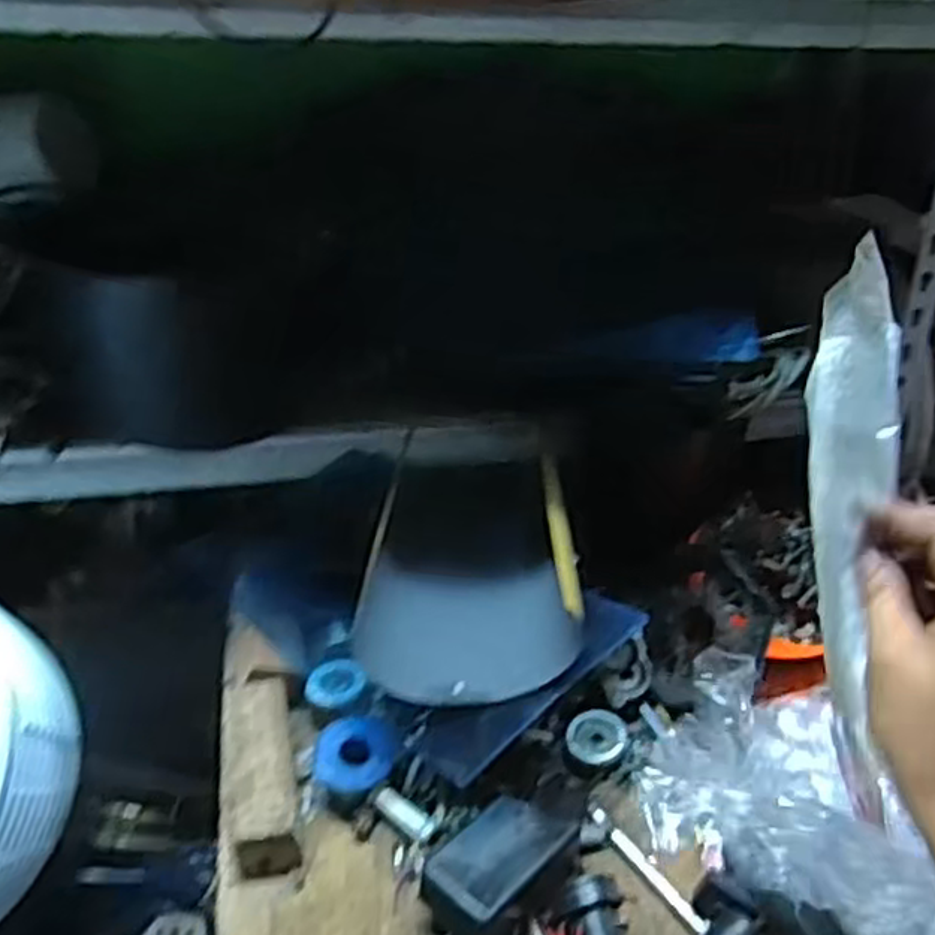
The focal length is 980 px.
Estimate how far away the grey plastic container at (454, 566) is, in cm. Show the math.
Endpoints: (466, 463), (466, 706)
Physical span ≈ 17.2 cm
Span in pixels = 706 - 463 = 243 px
Distance = focal length × physical span / span in pixels = 980 × 17.2 / 243 = 69.4 cm
